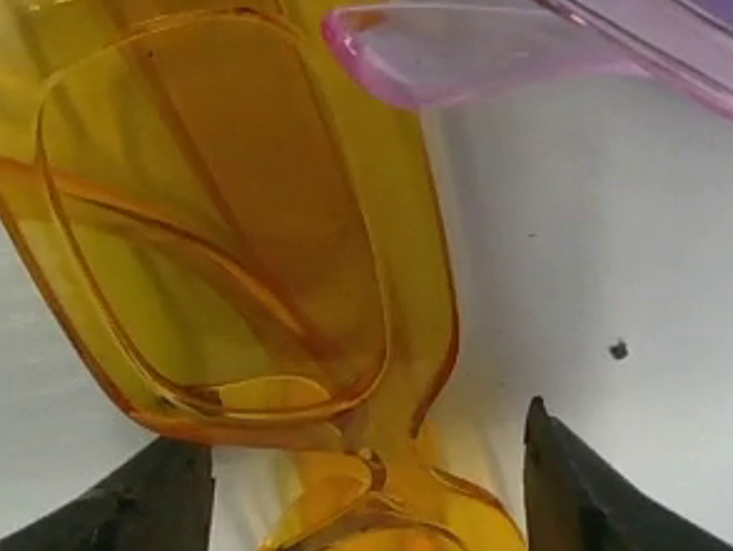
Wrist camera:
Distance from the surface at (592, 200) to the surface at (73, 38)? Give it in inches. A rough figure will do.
Around 3 inches, point to point.

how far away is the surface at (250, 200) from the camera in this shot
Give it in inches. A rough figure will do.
The camera is 5 inches from the surface at (250, 200).

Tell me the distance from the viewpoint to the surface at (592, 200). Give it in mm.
I'd estimate 132 millimetres.

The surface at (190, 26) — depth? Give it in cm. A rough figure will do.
Maybe 11 centimetres.

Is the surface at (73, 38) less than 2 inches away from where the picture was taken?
no

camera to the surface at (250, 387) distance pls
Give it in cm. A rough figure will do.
Close to 13 centimetres.

